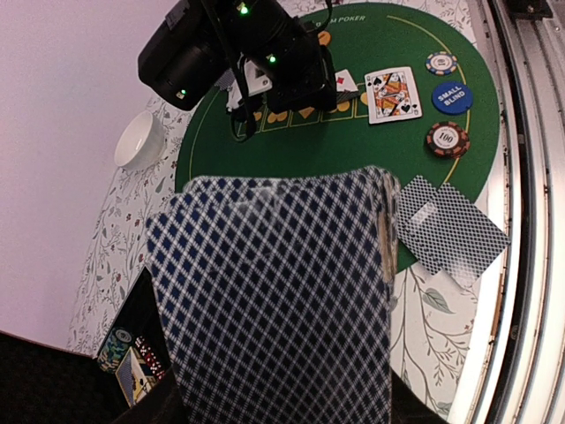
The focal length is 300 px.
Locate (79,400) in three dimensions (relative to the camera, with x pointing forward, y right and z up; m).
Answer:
(0.294, -0.279, -0.267)

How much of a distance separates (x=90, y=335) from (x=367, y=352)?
61.1 centimetres

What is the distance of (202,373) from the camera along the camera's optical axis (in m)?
0.065

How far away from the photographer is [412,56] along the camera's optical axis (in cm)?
32.8

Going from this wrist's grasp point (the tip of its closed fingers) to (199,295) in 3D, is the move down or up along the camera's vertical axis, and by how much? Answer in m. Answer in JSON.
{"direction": "up", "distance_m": 0.032}

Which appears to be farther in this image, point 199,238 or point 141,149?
point 141,149

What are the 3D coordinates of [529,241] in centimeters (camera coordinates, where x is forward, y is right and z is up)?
(21.1, 22.9, -3.1)

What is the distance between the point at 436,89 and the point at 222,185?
0.321 meters

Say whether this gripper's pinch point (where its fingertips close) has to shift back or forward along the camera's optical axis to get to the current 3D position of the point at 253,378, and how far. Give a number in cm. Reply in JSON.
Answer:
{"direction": "back", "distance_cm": 2.9}

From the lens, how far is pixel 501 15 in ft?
0.917

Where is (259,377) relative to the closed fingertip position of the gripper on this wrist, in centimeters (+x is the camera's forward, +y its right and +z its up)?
(-2.9, -0.5, 1.1)

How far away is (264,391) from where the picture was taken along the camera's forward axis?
64 mm

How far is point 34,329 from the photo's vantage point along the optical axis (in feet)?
1.518

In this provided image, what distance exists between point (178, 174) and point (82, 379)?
36.9 centimetres

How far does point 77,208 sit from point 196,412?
0.650 metres

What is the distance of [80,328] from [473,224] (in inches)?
27.31

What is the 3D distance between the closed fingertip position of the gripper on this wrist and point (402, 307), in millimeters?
190

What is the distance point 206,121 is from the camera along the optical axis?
495mm

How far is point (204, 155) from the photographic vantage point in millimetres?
462

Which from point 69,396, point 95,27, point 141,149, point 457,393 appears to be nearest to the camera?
point 457,393

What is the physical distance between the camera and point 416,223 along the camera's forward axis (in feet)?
0.851

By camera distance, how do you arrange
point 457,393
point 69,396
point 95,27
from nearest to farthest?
point 457,393 → point 69,396 → point 95,27

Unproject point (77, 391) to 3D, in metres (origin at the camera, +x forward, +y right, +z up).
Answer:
(0.305, -0.289, -0.261)

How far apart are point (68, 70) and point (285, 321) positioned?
70.3 centimetres

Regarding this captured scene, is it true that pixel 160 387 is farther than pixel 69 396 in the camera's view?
No

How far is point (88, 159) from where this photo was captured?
568 mm
